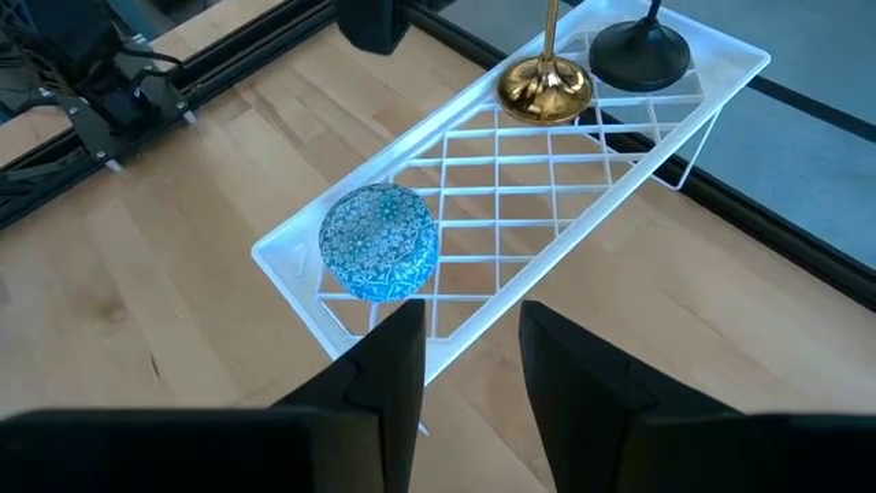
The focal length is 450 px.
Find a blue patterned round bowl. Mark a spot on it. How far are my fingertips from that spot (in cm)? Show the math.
Where the fingertips would meet: pixel (479, 320), depth ≈ 10.9 cm
Blue patterned round bowl: pixel (379, 243), depth ≈ 22.9 cm
Forward = object depth - fingertip depth = 22.9 - 10.9 = 12.0 cm
Right of the fingertips ≈ -4.0 cm
Down from the fingertips ≈ -1.9 cm
Straight-line distance = √(forward² + right² + down²) = √(12.0² + (-4.0)² + (-1.9)²) = 12.8 cm
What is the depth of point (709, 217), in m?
0.417
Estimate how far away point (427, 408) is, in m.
0.364
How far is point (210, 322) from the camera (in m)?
0.425
